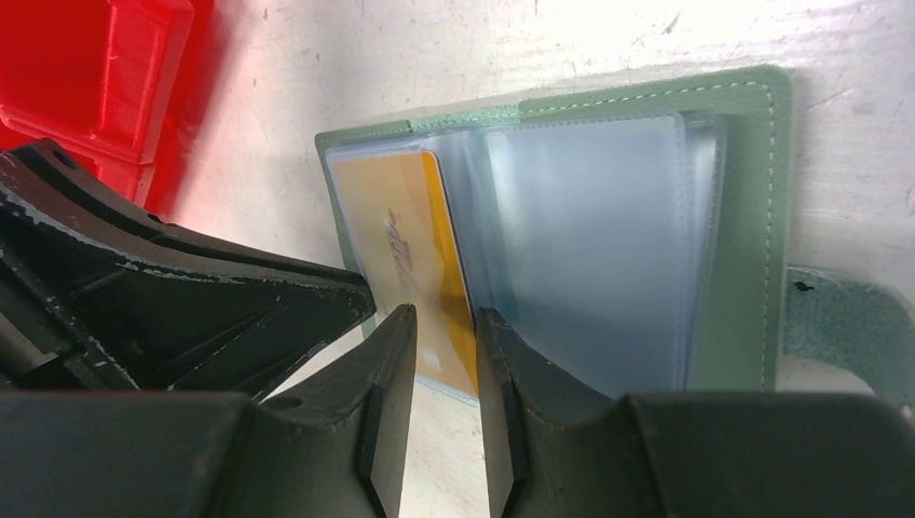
Q1. Say whether the arm needs to shift left or right to align with the tan-yellow credit card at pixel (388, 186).
a) left
b) right
A1. a)

